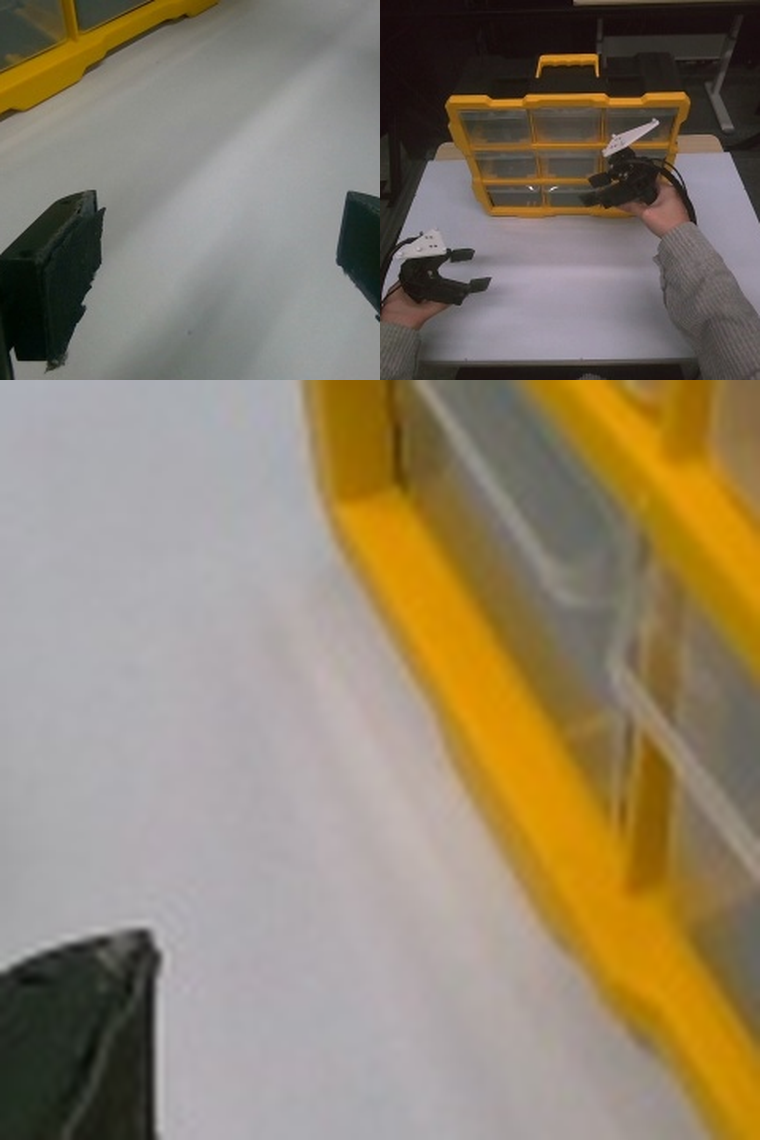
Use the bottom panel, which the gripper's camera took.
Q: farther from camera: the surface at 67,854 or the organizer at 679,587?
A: surface at 67,854
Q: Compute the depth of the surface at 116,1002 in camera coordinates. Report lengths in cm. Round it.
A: 9
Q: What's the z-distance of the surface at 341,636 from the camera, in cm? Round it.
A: 37
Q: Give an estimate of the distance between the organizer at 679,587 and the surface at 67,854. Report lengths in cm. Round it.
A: 17
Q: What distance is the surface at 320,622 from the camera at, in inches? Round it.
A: 15
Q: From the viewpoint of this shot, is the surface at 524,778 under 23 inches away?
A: yep
